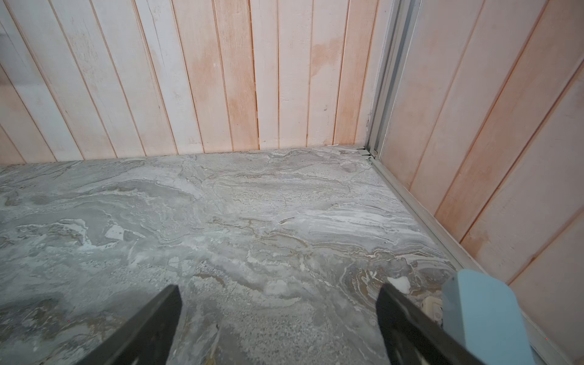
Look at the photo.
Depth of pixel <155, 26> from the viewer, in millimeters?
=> 382 millimeters
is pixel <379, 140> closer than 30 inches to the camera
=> Yes
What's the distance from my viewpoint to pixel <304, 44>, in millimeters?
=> 406 millimeters
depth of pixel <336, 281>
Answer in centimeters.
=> 21.7 centimeters
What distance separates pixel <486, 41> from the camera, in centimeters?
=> 25.9 centimeters
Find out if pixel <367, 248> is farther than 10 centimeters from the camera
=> Yes
